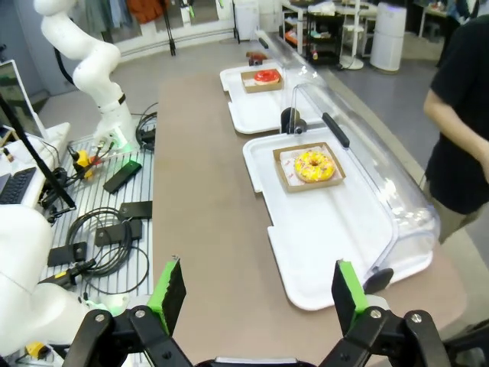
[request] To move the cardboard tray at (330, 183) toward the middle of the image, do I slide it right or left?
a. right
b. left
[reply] b. left
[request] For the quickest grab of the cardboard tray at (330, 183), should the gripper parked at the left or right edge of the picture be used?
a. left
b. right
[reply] b. right
